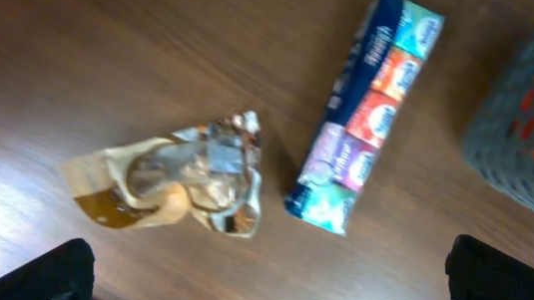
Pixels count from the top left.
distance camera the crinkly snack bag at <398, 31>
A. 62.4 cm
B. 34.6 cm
B. 34.6 cm
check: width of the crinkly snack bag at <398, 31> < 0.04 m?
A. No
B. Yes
A. No
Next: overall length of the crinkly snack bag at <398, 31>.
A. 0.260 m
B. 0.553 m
A. 0.260 m
